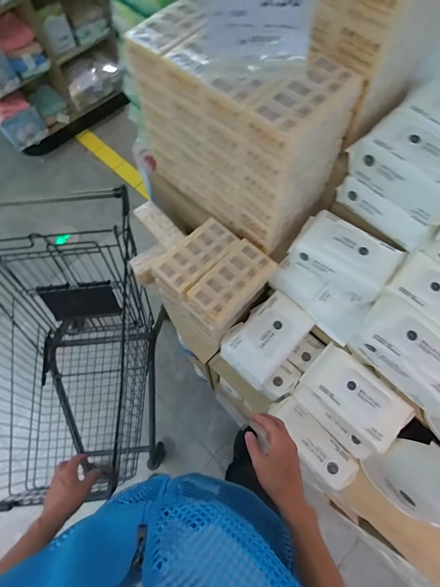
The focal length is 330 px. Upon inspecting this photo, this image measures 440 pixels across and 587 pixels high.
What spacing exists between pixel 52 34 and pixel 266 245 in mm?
1971

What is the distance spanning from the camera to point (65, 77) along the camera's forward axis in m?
1.98

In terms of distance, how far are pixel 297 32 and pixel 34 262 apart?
807mm

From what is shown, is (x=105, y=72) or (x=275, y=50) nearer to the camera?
(x=275, y=50)

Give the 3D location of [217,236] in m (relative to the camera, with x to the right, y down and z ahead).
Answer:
(-0.006, -0.118, 0.681)

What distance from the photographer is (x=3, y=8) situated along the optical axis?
1.56 meters

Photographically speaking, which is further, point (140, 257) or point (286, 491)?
point (140, 257)

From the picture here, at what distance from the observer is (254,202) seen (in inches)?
23.75

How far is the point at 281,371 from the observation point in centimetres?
72.5

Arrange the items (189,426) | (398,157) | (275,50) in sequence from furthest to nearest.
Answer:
1. (189,426)
2. (398,157)
3. (275,50)

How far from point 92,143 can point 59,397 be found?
5.568 feet

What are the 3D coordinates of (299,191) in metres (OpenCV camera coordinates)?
(0.149, -0.191, 0.614)

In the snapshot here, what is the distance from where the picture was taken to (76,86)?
196.6cm

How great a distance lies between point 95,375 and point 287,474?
846 millimetres

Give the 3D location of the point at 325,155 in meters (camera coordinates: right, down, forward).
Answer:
(0.188, -0.246, 0.585)

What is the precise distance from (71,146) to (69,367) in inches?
63.96

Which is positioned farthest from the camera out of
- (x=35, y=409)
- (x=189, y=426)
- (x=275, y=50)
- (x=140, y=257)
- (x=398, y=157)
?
(x=189, y=426)

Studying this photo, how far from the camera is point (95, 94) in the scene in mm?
2044

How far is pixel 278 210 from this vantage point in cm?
58.5

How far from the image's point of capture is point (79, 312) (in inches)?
44.07

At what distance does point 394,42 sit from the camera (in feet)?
1.53

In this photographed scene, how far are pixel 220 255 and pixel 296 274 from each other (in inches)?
6.78

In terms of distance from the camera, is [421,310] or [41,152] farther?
[41,152]
